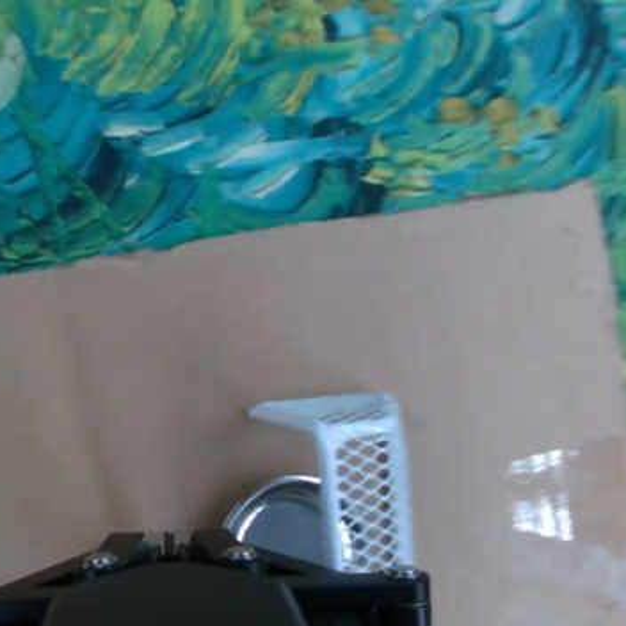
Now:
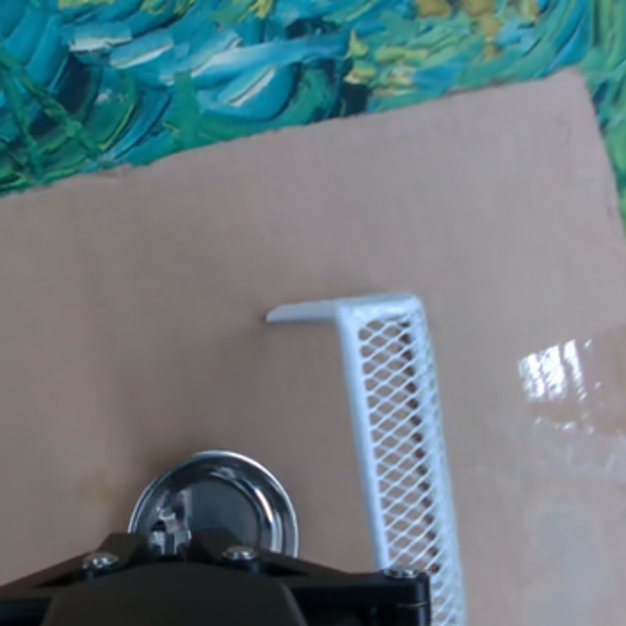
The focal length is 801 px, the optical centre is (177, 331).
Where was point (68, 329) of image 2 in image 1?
[76, 405]
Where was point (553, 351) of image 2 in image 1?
[539, 458]
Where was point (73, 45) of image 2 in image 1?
[107, 131]
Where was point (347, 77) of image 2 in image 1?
[366, 177]
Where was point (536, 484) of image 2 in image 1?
[511, 583]
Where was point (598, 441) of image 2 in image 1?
[574, 549]
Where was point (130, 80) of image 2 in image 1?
[159, 168]
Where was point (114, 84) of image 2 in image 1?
[143, 170]
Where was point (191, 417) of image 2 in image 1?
[187, 497]
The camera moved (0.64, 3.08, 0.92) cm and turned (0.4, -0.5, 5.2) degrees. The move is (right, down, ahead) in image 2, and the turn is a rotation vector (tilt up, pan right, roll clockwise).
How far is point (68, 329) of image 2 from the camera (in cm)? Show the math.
In image 1: (76, 405)
Lens distortion: small
With the camera's turn undone = (76, 405) rotated by (-0.4, 0.5, -5.2) degrees = (90, 419)
Disparity in y = 419 − 329 = 90 px
Pixels from centre = 419 − 331 = 88 px
Depth = (focal length × move down − pixels from centre × move ahead) / disparity = (801 × 3.08 − 88 × 0.92) / 90 = (2467.08 − 80.96) / 90 = 2386.12 / 90 = 26.5 cm
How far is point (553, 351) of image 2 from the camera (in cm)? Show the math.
In image 1: (539, 458)
Lens distortion: small
With the camera's turn undone = (539, 458) rotated by (-0.4, 0.5, -5.2) degrees = (558, 430)
Disparity in y = 430 − 351 = 79 px
Pixels from centre = 430 − 331 = 99 px
Depth = (focal length × move down − pixels from centre × move ahead) / disparity = (801 × 3.08 − 99 × 0.92) / 79 = (2467.08 − 91.08) / 79 = 2376 / 79 = 30.1 cm
